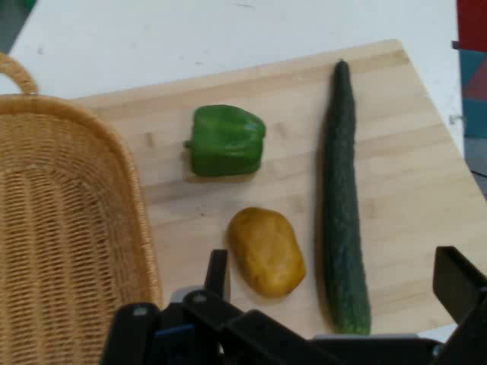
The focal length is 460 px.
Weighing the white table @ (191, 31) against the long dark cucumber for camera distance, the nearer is the long dark cucumber.
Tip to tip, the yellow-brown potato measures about 92 mm.
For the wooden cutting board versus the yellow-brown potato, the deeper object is the wooden cutting board.
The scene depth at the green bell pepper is 464 mm.
